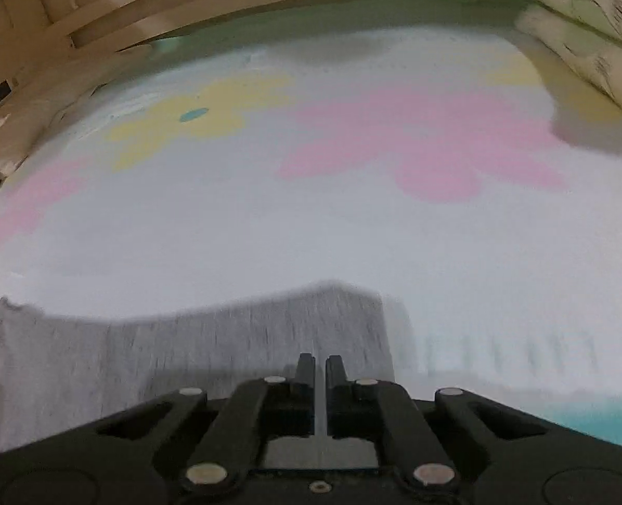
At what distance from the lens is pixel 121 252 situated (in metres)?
0.362

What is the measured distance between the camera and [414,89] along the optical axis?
46.7 cm

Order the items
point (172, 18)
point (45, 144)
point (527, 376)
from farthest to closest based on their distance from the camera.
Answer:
point (172, 18), point (45, 144), point (527, 376)

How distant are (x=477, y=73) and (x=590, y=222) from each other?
323 mm

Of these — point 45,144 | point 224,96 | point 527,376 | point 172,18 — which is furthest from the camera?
point 172,18

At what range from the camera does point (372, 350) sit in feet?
0.714

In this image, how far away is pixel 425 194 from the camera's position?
1.046ft

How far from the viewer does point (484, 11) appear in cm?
72.1

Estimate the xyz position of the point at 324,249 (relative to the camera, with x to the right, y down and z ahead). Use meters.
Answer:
(0.011, -0.003, 0.299)

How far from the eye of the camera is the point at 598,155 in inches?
12.25

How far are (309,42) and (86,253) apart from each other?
1.960 feet

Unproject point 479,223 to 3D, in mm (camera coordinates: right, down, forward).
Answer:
(132, -24, 283)

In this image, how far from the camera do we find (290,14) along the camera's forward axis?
2.988ft

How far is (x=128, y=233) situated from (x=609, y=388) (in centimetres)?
44.1

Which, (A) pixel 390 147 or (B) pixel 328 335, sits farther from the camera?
(A) pixel 390 147

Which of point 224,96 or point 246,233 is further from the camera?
point 224,96

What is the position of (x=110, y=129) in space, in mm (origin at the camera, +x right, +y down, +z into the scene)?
(-382, -237, 641)

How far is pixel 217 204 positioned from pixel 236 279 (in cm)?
10.9

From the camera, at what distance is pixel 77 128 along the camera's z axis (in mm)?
729

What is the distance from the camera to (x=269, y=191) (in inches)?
14.54

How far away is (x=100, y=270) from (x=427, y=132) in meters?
0.369

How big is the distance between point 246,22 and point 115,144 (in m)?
0.624

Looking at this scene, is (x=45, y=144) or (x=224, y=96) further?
(x=45, y=144)
